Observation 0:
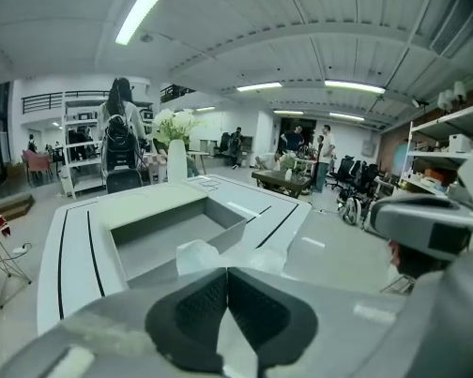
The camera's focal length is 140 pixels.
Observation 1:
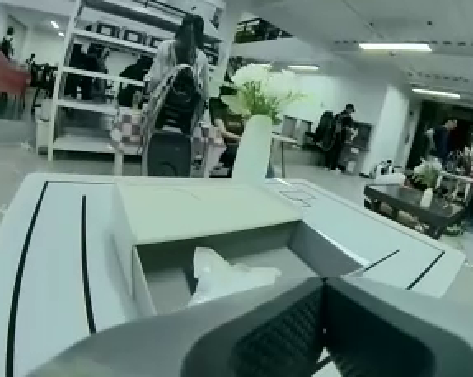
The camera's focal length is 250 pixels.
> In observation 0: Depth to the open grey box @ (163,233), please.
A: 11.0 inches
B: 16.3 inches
A
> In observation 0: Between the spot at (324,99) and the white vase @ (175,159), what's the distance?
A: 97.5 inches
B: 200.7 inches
B
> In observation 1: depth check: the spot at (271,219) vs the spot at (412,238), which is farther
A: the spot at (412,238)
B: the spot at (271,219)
A
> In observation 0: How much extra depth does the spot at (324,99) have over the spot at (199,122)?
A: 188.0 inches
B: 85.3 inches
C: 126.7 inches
C
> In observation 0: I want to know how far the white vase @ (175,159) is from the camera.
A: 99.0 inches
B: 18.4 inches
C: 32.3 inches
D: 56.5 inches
B
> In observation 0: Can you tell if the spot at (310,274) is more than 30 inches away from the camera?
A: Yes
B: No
A
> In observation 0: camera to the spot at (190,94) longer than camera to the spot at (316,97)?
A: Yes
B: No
A
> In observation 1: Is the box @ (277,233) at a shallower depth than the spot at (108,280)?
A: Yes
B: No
B
